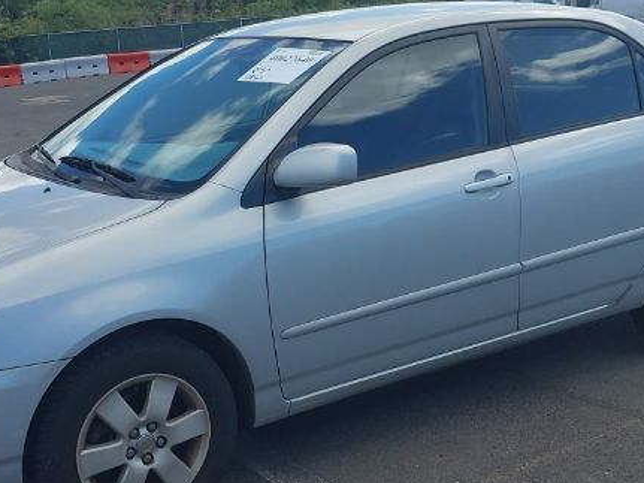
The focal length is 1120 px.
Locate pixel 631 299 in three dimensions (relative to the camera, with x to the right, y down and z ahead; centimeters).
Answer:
(141, 27, 519)

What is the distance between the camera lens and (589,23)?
5.15 metres

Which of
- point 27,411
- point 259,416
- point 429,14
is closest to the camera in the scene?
point 27,411

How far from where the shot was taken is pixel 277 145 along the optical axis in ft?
13.2

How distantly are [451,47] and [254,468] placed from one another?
1.88 m

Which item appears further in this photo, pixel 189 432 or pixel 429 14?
pixel 429 14

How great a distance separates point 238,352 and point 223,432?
282mm

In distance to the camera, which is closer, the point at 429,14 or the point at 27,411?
the point at 27,411

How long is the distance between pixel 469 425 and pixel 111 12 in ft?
150

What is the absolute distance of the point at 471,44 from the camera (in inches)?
185

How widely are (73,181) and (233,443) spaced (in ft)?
3.97

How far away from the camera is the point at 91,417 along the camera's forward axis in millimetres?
3522

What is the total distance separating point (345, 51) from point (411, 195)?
0.61 m

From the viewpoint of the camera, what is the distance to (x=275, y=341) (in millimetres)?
3946

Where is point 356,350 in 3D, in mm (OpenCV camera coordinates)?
(128, 408, 4194)

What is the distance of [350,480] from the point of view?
4.17 m

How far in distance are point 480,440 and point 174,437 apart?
1397mm

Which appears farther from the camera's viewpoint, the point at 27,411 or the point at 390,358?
the point at 390,358

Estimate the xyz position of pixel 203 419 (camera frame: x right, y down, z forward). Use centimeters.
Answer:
(-40, 60, 376)

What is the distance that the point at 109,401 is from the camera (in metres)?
3.54

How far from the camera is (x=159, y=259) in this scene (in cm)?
366

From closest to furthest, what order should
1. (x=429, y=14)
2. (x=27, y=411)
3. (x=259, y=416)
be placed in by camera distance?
(x=27, y=411) → (x=259, y=416) → (x=429, y=14)

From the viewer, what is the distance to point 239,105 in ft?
14.2
